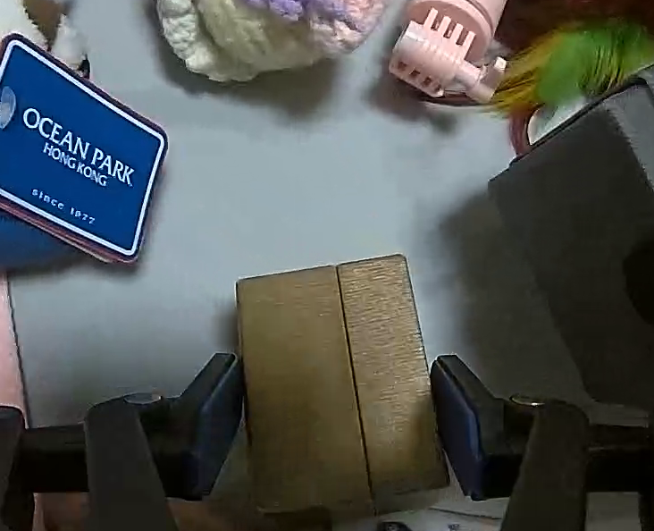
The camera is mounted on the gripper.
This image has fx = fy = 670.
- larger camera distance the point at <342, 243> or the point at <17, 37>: point at <342, 243>
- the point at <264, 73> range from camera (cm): 22.4
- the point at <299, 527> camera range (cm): 19.3
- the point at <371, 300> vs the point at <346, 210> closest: point at <371, 300>
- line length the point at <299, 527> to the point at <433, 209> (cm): 11.3
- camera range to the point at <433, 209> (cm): 22.3
